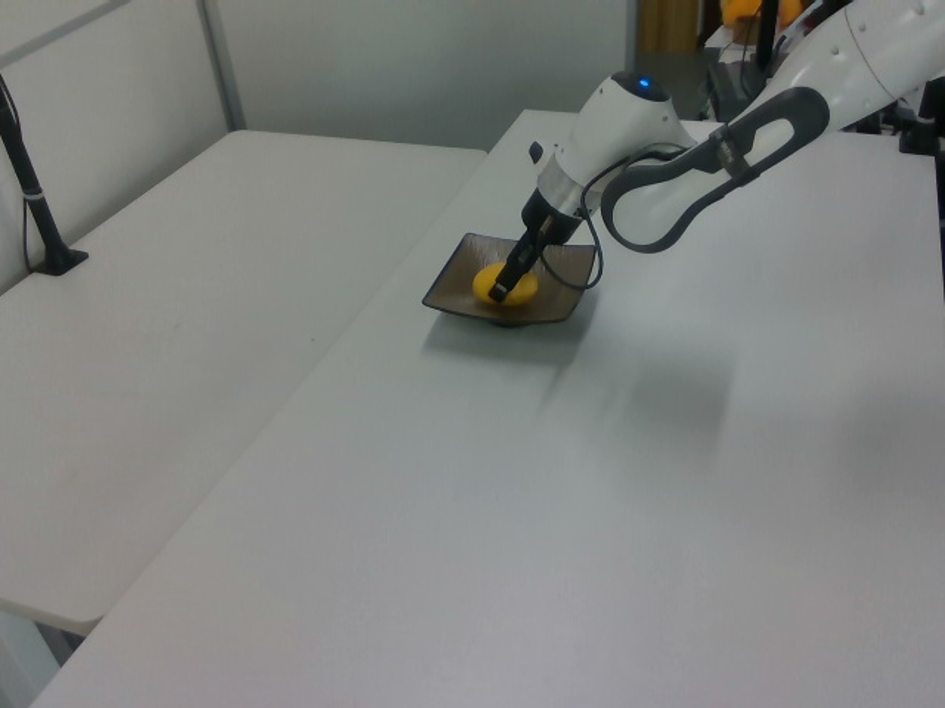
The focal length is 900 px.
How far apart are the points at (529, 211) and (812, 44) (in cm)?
39.0
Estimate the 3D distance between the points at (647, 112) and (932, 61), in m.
0.29
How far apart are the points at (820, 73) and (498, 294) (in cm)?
49.9
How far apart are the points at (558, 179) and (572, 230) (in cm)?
8.6
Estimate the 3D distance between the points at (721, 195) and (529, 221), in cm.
27.8
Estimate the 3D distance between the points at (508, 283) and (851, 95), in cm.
47.5
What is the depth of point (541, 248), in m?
1.20
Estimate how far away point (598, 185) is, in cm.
109.6
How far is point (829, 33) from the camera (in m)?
0.91
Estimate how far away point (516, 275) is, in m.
1.18
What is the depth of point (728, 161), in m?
0.94
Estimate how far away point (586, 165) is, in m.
1.08
